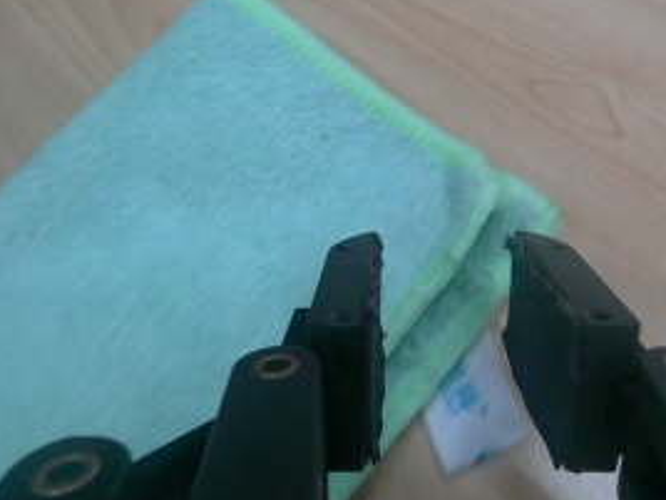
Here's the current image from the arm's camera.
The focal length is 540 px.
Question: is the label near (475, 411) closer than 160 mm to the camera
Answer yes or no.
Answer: Yes.

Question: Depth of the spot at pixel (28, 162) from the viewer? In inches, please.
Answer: 6.8 in.

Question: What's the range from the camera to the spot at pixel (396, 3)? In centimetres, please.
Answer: 17.6 cm.

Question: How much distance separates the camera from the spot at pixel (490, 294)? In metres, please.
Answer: 0.107 m.

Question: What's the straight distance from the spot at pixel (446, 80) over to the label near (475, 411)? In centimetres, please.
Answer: 9.6 cm.

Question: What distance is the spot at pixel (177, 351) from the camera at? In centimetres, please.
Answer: 11.8 cm.

